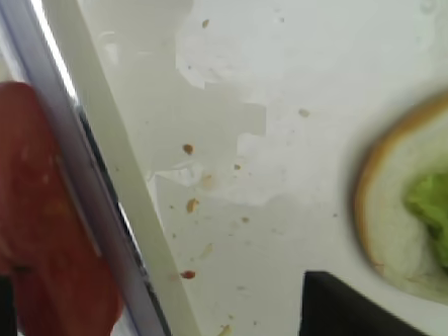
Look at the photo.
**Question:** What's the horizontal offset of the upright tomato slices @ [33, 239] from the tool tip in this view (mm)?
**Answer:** Roughly 35 mm left.

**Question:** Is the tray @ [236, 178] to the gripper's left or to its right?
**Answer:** Right, no doubt.

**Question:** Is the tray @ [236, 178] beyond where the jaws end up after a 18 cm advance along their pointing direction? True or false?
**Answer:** False

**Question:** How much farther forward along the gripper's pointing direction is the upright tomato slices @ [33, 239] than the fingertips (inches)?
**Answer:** 0.9 in from the fingertips.

